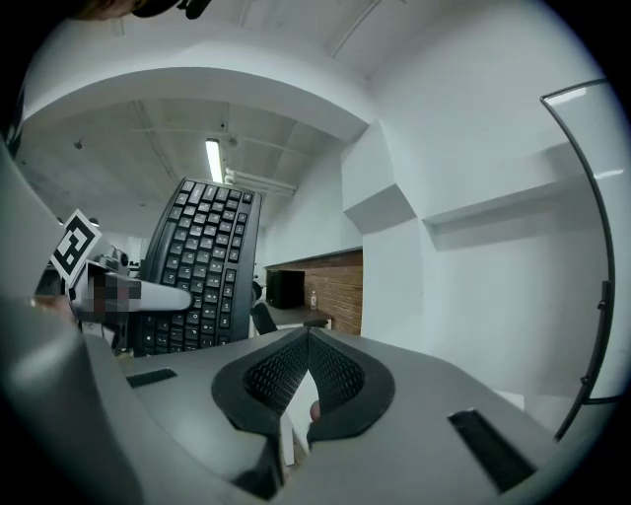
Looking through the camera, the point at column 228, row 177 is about 216 centimeters away.
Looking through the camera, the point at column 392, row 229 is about 78 centimeters away.
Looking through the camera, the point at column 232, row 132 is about 167 centimeters away.
